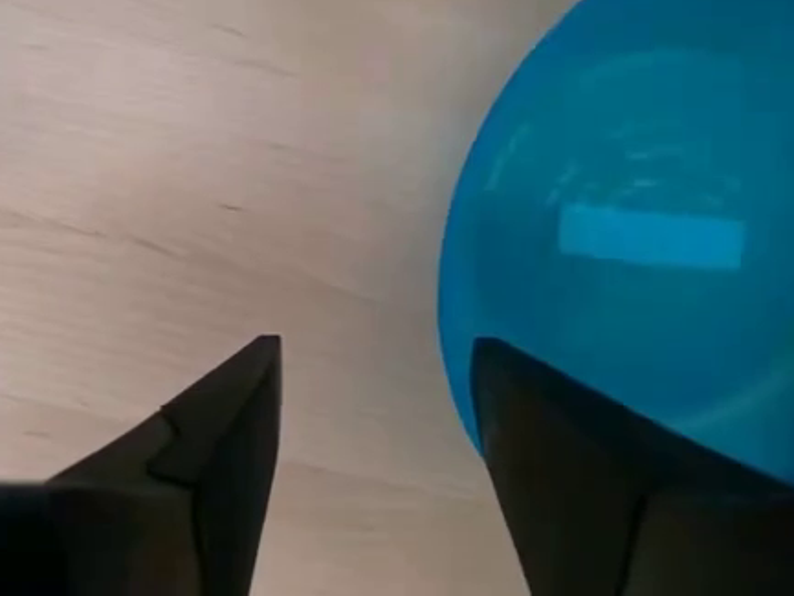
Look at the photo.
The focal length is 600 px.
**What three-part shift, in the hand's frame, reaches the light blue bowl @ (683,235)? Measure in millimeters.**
right by 74, up by 13 and forward by 38

